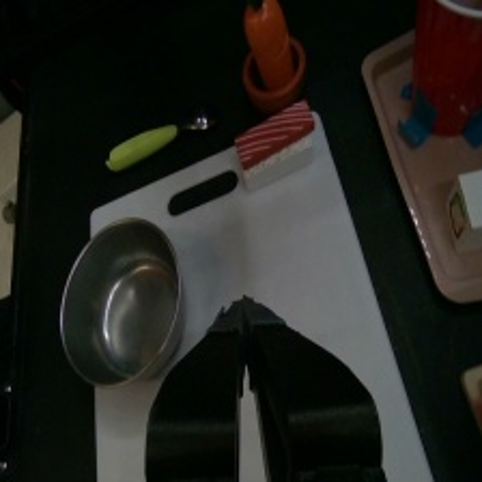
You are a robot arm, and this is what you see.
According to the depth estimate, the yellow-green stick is thirty-nine centimetres from the camera.
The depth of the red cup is twenty-four centimetres.
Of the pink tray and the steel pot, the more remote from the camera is the steel pot.
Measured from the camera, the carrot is thirty-one centimetres away.
